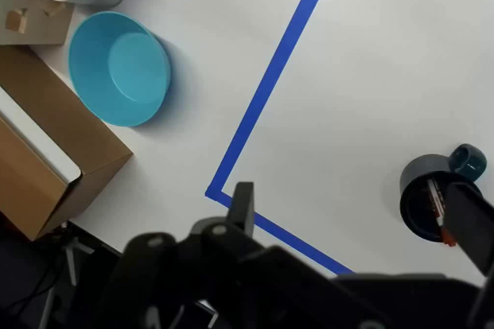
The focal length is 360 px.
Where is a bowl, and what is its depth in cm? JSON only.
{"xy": [119, 62], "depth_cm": 62.5}
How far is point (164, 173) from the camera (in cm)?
67.8
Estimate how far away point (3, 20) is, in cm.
52.5
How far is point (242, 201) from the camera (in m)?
0.136
